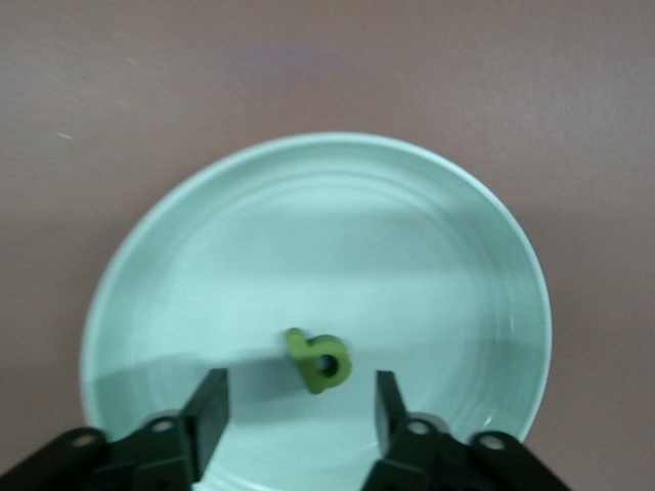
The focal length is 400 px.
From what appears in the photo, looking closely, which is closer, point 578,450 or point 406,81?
point 406,81

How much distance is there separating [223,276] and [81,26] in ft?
0.374

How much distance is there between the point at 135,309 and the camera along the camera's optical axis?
158mm

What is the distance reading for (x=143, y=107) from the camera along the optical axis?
0.534 ft

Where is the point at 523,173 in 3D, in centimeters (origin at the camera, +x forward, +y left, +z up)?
(19.4, -9.5, 3.6)

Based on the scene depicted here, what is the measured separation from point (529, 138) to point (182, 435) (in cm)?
19.2

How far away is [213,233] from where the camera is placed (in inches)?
6.51

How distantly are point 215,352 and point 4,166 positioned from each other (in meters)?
0.115

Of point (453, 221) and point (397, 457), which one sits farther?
point (453, 221)

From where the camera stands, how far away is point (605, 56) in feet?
0.621

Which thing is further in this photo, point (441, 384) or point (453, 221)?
point (441, 384)

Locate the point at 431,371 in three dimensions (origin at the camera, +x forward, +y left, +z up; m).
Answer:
(0.199, -0.051, -0.063)

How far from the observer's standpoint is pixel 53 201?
0.164 metres

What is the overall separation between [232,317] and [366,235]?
2.80 inches

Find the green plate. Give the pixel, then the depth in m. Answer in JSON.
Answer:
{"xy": [409, 235], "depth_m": 0.182}

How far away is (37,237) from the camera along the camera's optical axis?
16.6 centimetres

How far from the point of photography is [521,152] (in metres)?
0.192

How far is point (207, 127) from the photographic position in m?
0.168
